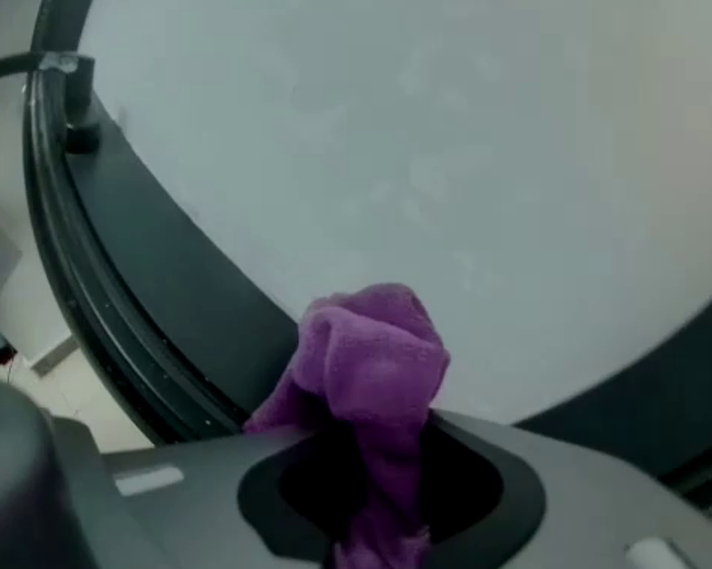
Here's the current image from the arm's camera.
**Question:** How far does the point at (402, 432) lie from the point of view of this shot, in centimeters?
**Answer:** 8.0 cm

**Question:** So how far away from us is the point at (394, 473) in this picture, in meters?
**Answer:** 0.079 m

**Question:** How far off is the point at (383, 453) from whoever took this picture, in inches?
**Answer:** 3.2 in

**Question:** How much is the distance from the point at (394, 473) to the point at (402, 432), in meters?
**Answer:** 0.022 m

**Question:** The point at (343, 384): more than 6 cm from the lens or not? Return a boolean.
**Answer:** true

